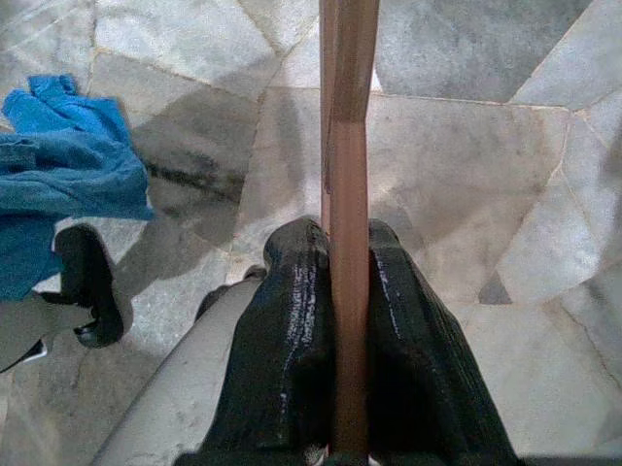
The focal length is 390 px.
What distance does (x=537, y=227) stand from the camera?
0.652 meters

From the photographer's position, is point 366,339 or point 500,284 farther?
point 500,284

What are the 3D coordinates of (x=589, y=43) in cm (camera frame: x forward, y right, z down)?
(63.0, 44.6, -29.7)

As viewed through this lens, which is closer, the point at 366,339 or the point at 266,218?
the point at 366,339

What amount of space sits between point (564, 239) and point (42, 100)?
2.838 ft

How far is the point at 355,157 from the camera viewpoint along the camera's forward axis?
6.5 cm

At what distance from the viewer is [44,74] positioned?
0.609m

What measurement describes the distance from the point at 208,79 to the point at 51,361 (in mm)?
524

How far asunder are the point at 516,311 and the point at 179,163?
1.999ft

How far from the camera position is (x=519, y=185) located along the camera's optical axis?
64.5 centimetres

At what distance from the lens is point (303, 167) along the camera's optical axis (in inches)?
24.87

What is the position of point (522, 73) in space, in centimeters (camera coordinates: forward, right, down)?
(63.0, 33.9, -24.9)

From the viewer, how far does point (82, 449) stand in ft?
2.113

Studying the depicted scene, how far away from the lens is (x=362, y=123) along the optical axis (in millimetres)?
67

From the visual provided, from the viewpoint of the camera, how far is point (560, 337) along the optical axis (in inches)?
26.19

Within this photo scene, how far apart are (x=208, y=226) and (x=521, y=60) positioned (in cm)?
56.9

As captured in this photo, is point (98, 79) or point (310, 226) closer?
point (310, 226)
